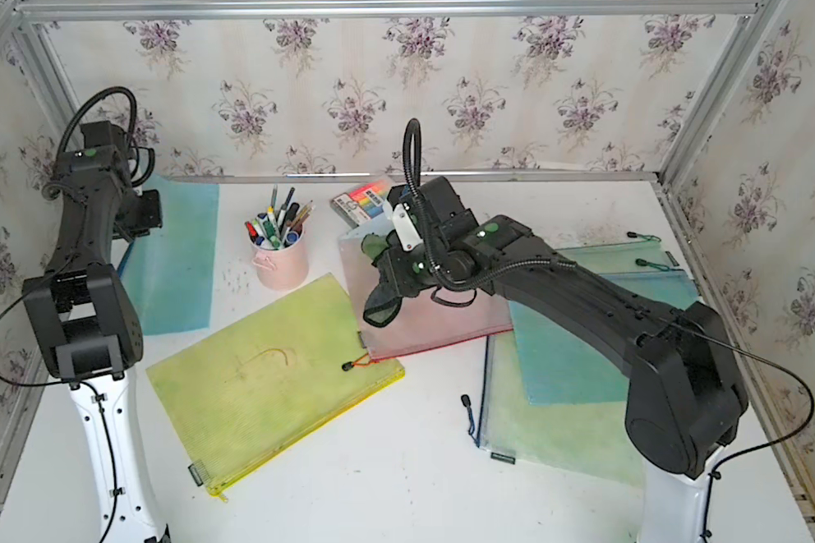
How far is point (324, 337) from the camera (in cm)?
100.9
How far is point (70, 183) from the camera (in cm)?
74.9
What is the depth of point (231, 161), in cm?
123.5
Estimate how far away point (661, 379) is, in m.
0.481
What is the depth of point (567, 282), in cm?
58.2
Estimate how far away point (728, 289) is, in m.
1.116
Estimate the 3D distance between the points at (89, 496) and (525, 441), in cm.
58.6
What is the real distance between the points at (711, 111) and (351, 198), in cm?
69.8
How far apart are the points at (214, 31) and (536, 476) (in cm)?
88.1
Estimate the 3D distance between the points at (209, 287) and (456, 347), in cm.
44.3
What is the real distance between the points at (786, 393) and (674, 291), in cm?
22.6
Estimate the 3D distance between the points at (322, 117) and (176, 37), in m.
0.301
